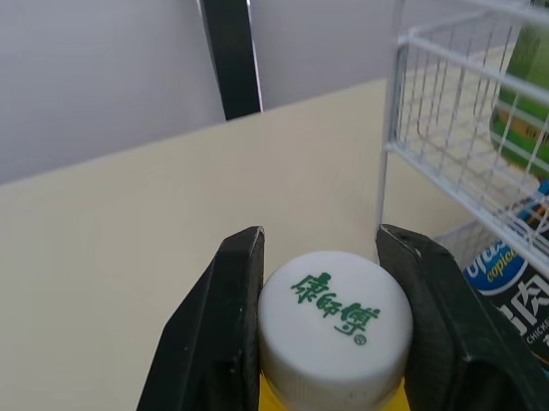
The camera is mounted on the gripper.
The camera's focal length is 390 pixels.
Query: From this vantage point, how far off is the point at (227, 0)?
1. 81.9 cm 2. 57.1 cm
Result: 2.
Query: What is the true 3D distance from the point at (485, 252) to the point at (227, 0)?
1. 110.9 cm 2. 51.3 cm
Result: 2.
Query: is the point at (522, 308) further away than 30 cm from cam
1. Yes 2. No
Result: 2.
